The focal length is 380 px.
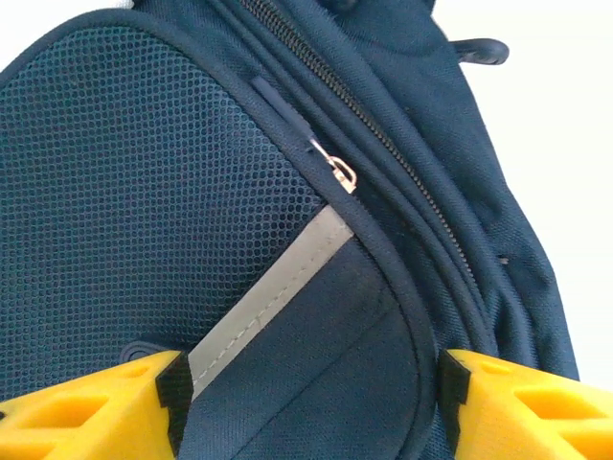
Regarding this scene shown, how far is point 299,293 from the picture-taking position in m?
0.100

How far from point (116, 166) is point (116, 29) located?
1.46 inches

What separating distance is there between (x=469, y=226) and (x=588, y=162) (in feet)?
0.305

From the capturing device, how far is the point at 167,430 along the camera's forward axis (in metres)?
0.081

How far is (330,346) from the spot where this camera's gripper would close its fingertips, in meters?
0.010

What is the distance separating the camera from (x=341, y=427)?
106 millimetres

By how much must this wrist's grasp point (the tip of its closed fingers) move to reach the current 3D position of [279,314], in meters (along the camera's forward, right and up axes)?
(0.008, -0.009, 0.012)

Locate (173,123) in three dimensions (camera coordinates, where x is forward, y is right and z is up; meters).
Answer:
(0.102, -0.036, 0.029)

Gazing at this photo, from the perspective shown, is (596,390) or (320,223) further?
(320,223)

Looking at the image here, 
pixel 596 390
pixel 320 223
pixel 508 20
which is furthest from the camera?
pixel 508 20

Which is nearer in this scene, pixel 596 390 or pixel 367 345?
pixel 596 390

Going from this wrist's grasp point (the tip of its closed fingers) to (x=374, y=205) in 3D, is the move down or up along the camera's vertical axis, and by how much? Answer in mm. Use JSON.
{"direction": "up", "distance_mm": 42}

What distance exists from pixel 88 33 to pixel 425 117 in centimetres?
9.8

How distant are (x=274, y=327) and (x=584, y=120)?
0.510 feet

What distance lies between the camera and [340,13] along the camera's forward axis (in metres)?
0.117

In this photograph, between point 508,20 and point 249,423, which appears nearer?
point 249,423

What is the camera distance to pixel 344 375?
103mm

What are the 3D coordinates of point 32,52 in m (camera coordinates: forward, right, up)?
(0.105, -0.077, 0.050)

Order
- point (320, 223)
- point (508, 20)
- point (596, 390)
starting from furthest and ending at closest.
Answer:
point (508, 20)
point (320, 223)
point (596, 390)

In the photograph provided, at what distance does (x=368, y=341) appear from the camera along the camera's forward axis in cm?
10.1

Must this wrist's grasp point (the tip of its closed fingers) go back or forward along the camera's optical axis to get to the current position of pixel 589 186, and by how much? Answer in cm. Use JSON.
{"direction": "forward", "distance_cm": 6.7}

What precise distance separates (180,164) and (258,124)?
0.080 feet

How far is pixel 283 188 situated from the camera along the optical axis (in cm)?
9.8

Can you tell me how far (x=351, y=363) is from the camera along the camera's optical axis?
0.103 metres

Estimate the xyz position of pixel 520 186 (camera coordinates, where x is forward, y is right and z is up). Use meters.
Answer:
(0.163, 0.093, 0.019)

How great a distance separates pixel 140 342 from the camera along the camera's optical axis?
11.0 centimetres

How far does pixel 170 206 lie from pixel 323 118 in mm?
50
